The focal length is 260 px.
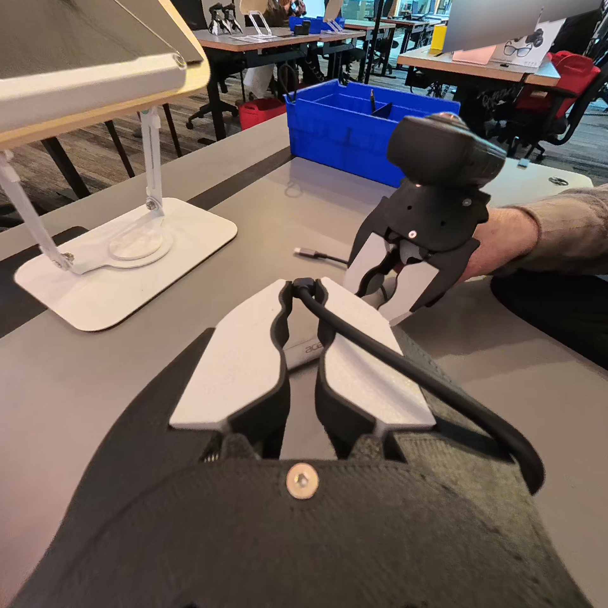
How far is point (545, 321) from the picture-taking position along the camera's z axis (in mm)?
276

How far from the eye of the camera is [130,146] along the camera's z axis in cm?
231.9

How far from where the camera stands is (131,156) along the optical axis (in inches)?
85.92

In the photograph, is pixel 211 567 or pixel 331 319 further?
pixel 331 319

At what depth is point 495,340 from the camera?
0.27 meters

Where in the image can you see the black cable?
(411,371)

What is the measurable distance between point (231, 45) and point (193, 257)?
85.74 inches

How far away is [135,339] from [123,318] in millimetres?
31

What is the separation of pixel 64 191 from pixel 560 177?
2.54 m

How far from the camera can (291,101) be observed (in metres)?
0.49

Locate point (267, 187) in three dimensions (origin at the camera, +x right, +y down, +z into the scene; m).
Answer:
(-0.066, -0.210, 0.461)

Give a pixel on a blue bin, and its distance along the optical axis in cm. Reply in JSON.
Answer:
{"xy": [345, 138], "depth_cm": 46.6}

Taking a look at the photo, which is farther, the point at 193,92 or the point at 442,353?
the point at 193,92

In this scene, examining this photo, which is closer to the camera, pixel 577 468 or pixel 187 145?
pixel 577 468

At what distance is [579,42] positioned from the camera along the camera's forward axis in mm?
1873

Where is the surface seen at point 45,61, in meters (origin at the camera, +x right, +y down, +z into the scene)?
(-0.187, -0.175, 0.184)

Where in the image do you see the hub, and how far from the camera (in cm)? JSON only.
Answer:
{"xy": [301, 352], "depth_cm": 24.8}

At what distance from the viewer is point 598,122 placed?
11.763ft

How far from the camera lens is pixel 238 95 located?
355.7 centimetres

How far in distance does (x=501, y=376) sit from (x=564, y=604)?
0.26 m
